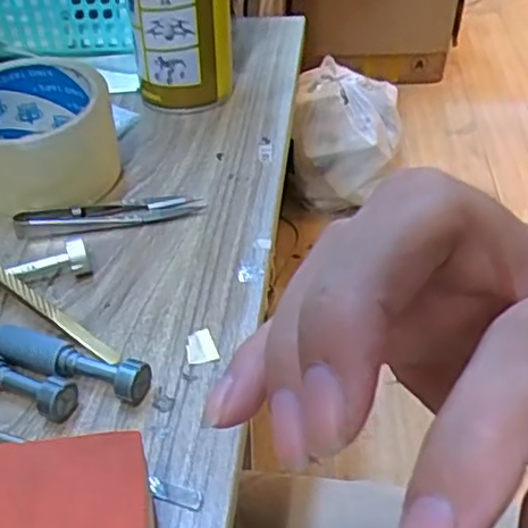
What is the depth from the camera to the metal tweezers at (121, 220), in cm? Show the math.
Opposite edges: (13, 227), (206, 206)
Real size across the view ~ 10.9 cm
Apparent size = sqrt((206 - 13)**2 + (227 - 206)**2) = 194 px
Focal length ~ 710 px
Depth = focal length * real size / apparent size = 710 * 10.9 / 194 = 39.9 cm
